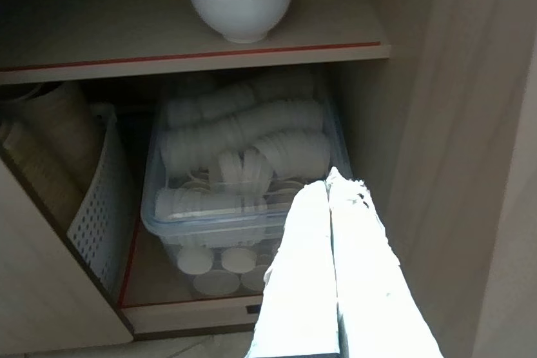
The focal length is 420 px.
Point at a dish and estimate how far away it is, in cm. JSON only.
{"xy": [240, 7], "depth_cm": 42.6}
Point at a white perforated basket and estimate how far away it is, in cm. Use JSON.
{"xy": [98, 220], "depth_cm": 67.7}
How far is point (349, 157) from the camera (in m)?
0.71
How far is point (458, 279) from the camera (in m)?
0.36
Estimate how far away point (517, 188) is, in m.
0.27
